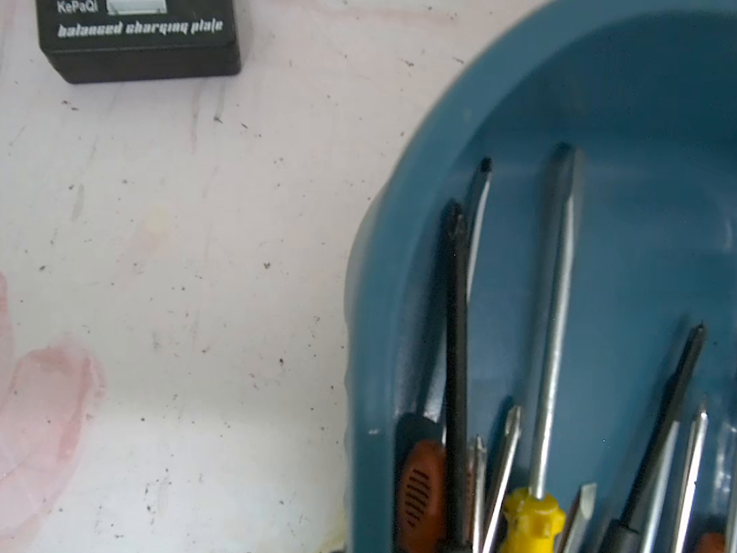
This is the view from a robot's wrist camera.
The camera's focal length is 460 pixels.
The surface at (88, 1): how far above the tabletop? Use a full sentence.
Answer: The surface at (88, 1) is 1.8 cm above the tabletop.
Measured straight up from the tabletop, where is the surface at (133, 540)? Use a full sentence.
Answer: The surface at (133, 540) is 0.0 cm above the tabletop.
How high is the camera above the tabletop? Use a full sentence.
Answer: The camera is 18.2 cm above the tabletop.
